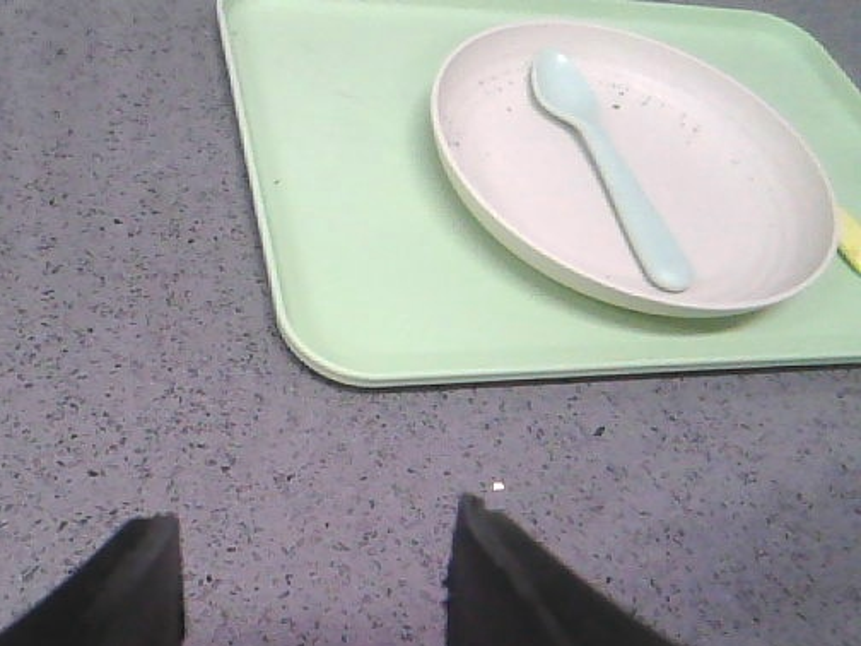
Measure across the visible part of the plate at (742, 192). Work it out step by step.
Real size ≈ 19.5 cm
Opposite edges: (436, 82), (828, 261)
Apparent size = sqrt((828 - 436)^2 + (261 - 82)^2) = 431 px
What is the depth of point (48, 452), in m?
0.284
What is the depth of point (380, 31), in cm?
46.5
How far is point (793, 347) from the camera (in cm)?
37.7
